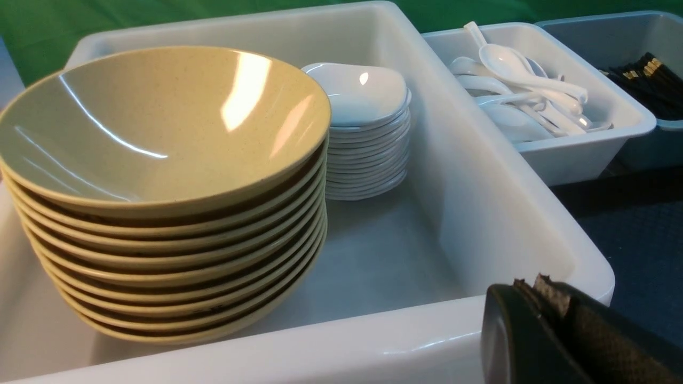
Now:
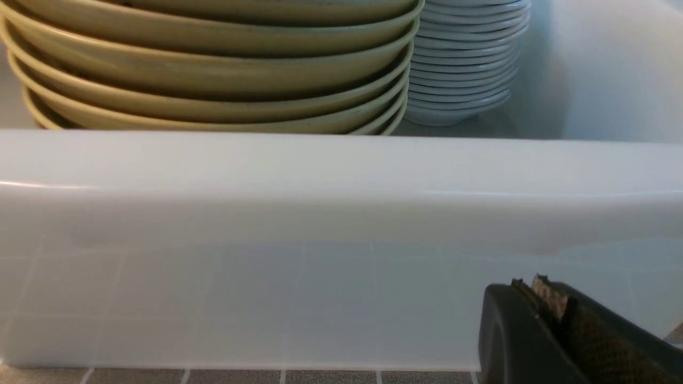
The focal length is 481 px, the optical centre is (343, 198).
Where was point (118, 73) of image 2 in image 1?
[136, 285]
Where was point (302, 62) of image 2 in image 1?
[250, 254]
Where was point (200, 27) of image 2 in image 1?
[186, 257]
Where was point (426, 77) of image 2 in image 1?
[339, 177]
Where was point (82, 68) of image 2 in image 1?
[111, 283]
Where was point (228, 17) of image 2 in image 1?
[201, 246]
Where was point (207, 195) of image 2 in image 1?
out of view
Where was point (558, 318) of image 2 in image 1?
on the gripper
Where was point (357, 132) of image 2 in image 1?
[293, 271]
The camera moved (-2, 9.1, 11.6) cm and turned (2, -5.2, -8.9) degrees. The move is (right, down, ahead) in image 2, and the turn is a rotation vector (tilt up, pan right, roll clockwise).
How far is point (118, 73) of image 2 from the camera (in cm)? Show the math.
Same point in image 1: (136, 285)
Lens distortion: small
Corrected for the turn = (136, 285) rotated by (-2, 5.2, 8.9) degrees = (173, 270)
Shift in y = 270 - 73 = 197 px
Pixels from centre = 270 - 198 = 72 px
Depth = (focal length * move down - pixels from centre * move ahead) / shift = (481 * 9.1 - 72 * 11.6) / 197 = (4377.1 - 835.2) / 197 = 3541.9 / 197 = 18.0 cm
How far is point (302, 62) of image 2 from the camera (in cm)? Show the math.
Same point in image 1: (250, 254)
Lens distortion: small
Corrected for the turn = (250, 254) rotated by (-2, 5.2, 8.9) degrees = (285, 259)
Shift in y = 259 - 62 = 197 px
Pixels from centre = 259 - 198 = 61 px
Depth = (focal length * move down - pixels from centre * move ahead) / shift = (481 * 9.1 - 61 * 11.6) / 197 = (4377.1 - 707.6) / 197 = 3669.5 / 197 = 18.6 cm
